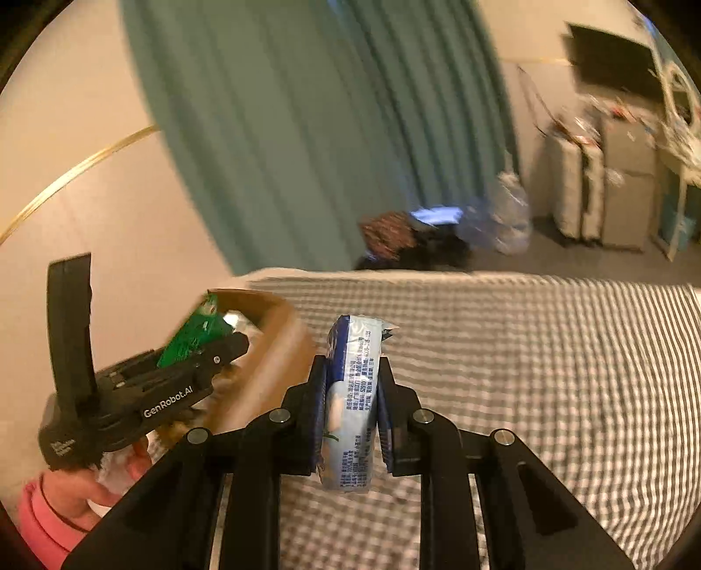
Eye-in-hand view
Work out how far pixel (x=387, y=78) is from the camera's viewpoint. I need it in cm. approximately 141.4cm
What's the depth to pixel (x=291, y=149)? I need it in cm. approximately 97.5cm
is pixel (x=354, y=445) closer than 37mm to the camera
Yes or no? no
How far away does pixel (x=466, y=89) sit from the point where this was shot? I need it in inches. approximately 49.5in
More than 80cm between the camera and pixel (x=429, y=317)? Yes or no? no
